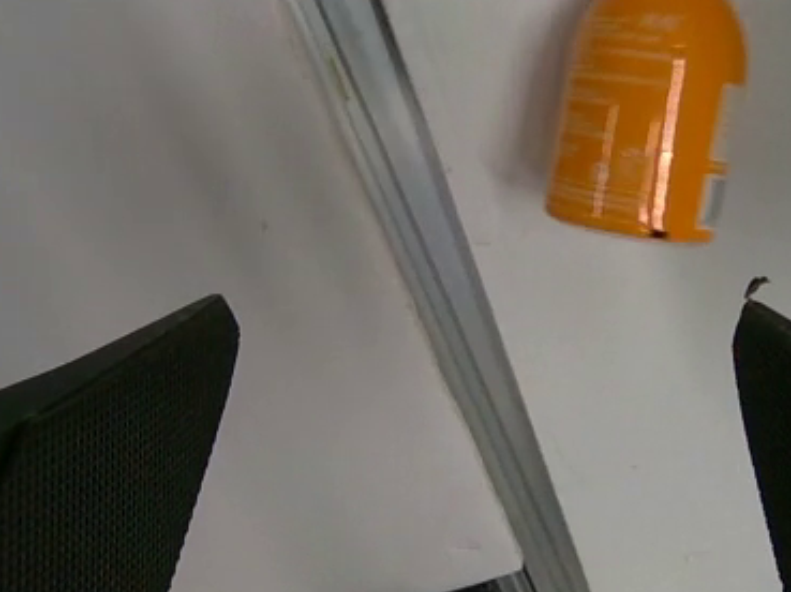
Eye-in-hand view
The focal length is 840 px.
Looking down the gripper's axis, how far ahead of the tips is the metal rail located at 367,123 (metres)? Approximately 0.155 m.
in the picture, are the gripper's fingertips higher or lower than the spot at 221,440 Higher.
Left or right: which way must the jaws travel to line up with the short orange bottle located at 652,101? Right.
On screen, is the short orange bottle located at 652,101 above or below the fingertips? Above.
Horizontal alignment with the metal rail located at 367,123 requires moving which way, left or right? Left.
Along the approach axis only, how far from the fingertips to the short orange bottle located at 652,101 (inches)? Approximately 4.7 in.
